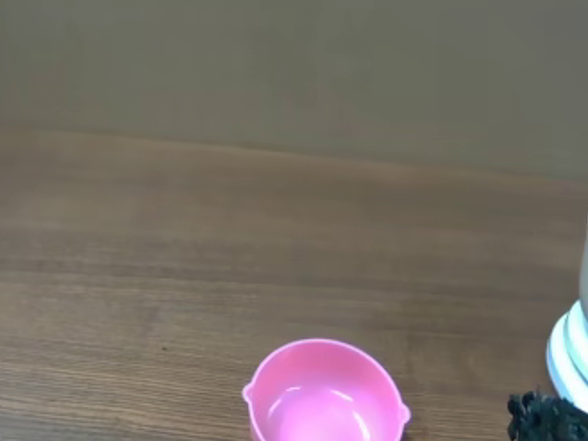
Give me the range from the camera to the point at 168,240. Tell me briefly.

It's roughly 0.449m from the lens.

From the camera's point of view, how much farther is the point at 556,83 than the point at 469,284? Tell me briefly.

About 0.151m further away.

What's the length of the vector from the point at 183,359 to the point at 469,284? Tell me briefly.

Close to 0.224m.

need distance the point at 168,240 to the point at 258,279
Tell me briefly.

Looks like 0.083m.

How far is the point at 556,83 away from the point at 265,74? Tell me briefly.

Around 0.293m, point to point.

